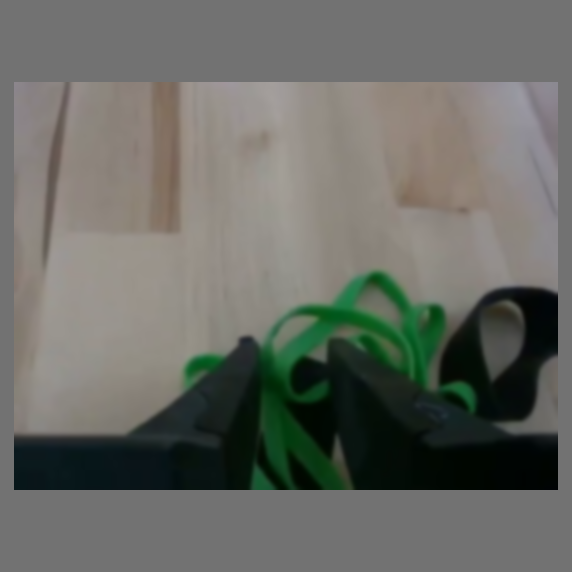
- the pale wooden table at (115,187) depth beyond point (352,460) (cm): 5.0
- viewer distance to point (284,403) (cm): 10.3
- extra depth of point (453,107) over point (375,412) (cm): 12.0
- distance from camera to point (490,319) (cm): 15.1
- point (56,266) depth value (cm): 12.1
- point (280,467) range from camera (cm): 9.9
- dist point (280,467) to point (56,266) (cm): 9.3
